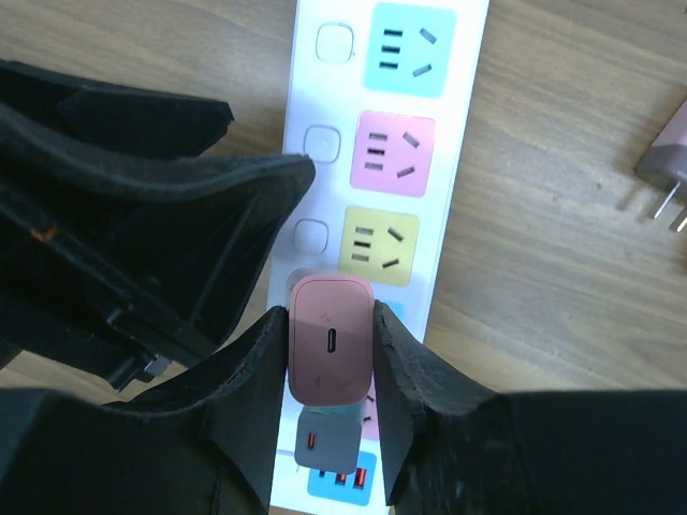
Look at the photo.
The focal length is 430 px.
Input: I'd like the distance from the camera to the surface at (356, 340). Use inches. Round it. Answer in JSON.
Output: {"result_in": 5}
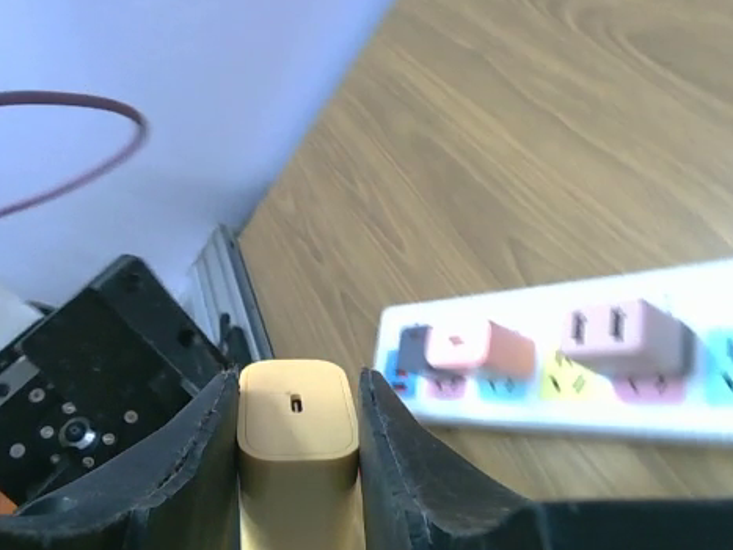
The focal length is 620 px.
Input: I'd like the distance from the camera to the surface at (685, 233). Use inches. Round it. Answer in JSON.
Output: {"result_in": 13}
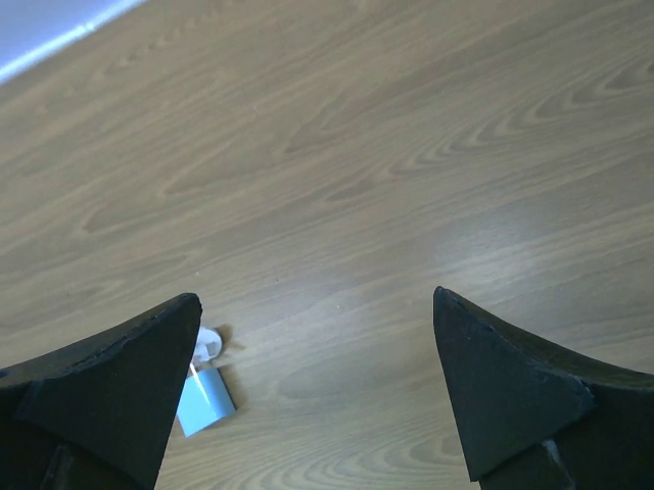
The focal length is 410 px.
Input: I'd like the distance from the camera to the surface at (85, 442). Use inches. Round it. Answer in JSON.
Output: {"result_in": 3}
